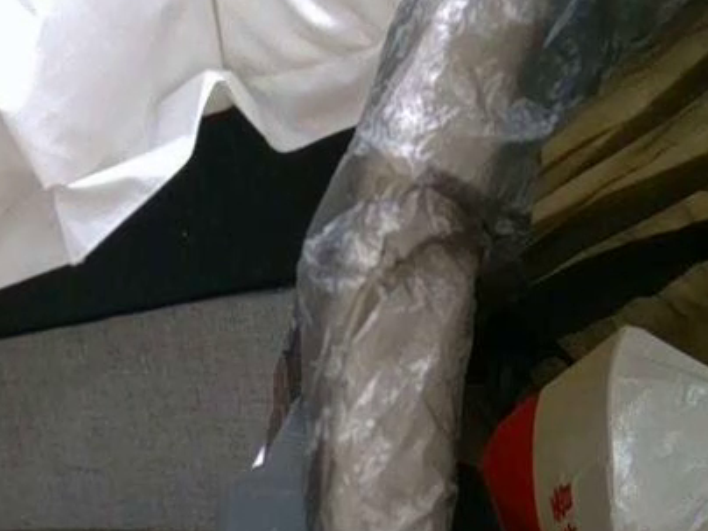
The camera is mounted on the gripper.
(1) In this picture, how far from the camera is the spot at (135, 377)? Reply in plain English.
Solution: The spot at (135, 377) appears at a camera distance of 0.641 m.
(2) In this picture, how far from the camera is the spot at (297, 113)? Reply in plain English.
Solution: The spot at (297, 113) appears at a camera distance of 0.490 m.
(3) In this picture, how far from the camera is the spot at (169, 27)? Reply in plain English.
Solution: The spot at (169, 27) appears at a camera distance of 0.437 m.
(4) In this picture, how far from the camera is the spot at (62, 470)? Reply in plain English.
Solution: The spot at (62, 470) appears at a camera distance of 0.673 m.
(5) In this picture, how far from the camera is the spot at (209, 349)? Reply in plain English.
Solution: The spot at (209, 349) appears at a camera distance of 0.638 m.
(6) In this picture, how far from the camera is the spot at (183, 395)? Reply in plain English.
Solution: The spot at (183, 395) appears at a camera distance of 0.650 m.
